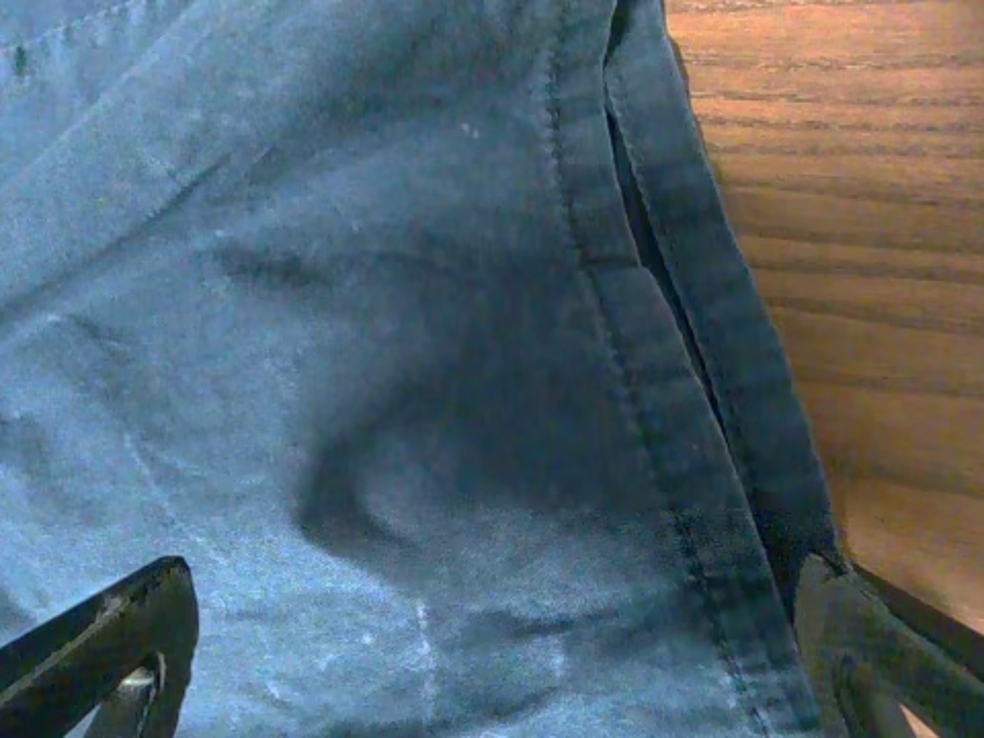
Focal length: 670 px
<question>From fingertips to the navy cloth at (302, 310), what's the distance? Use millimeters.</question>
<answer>About 84 mm.</answer>
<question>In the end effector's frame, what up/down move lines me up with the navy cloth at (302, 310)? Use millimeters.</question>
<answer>20 mm up.</answer>
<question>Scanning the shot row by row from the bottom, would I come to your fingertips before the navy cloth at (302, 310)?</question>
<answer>Yes.</answer>
